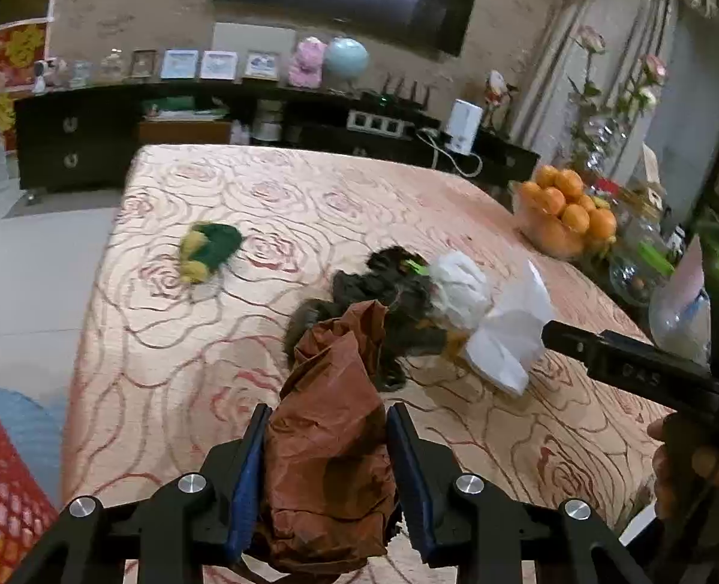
Give me the depth of the crumpled brown plastic bag @ [333, 435]. Answer in cm. Number only.
Answer:
10.0
Is the surface at [144, 383] set back farther from the camera than the dark sideboard @ [87, 137]?
Answer:
Nope
What's the camera depth reading for the surface at [135, 463], in cm? Number only.
Answer:
14.5
Seen from the camera, which is farther off, the surface at [559, 376] or the surface at [498, 291]?
Answer:
surface at [498, 291]
camera to the surface at [538, 523] longer than camera to the surface at [185, 399]?
Answer:
Nope
Give me the depth of the surface at [85, 112]. Answer in cm. Number only.
Answer:
91.7
